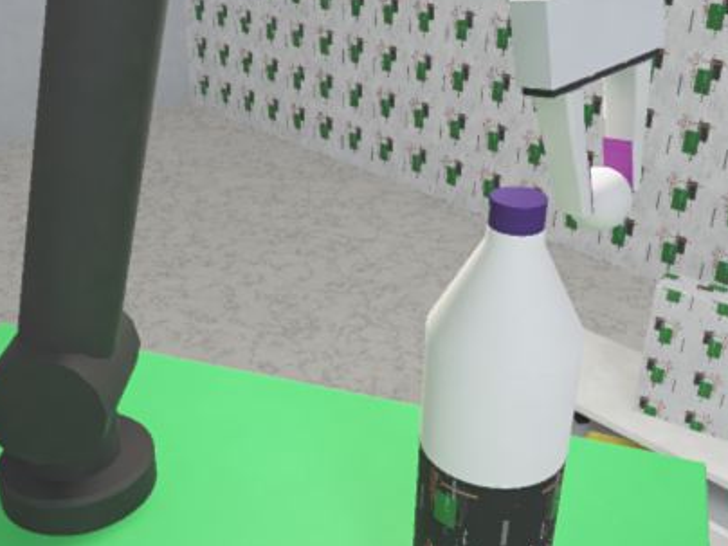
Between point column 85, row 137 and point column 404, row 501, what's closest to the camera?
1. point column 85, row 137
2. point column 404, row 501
1
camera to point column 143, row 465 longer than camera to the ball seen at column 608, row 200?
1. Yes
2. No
1
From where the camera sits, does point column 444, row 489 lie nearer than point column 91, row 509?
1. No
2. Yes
2
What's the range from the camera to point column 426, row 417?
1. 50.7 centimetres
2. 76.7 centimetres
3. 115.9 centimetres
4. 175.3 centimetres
1
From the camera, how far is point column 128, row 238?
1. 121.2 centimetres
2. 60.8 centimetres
2
